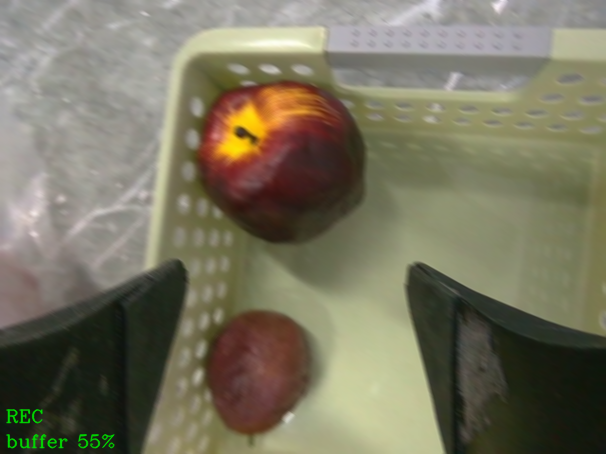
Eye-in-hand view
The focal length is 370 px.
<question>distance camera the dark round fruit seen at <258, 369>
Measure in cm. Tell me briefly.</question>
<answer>Its depth is about 17.8 centimeters.</answer>
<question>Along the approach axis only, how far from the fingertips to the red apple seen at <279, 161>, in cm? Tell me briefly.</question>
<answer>2.6 centimeters or so.</answer>
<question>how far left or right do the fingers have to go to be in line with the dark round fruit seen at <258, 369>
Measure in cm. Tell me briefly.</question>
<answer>Roughly 2.2 centimeters to the left.</answer>
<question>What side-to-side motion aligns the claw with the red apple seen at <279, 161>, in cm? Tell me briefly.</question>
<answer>0.9 centimeters to the left, roughly.</answer>
